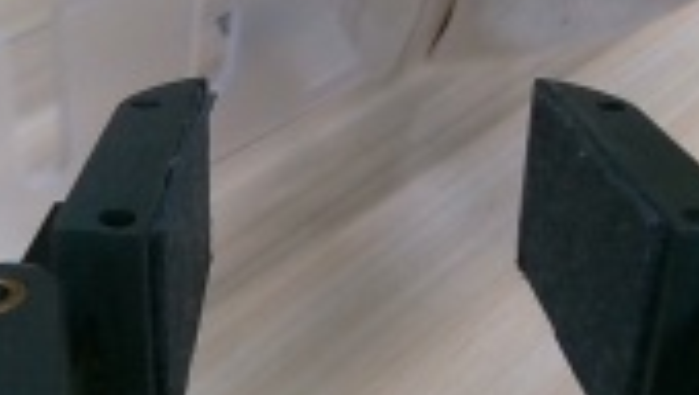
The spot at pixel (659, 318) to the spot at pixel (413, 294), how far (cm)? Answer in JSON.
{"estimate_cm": 11.8}
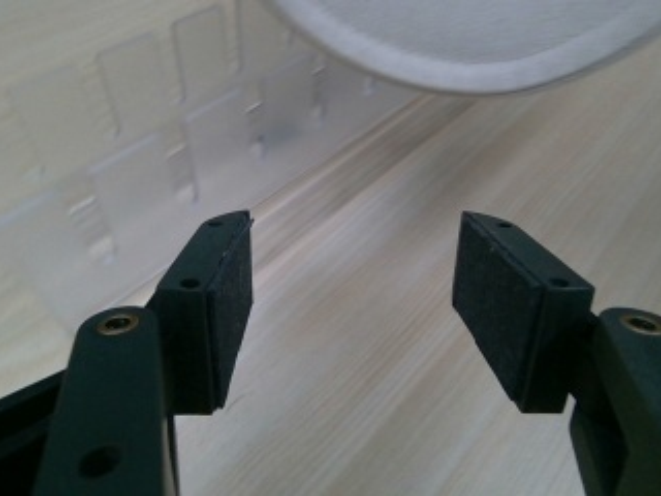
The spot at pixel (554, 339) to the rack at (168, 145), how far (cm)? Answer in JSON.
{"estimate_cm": 14.2}
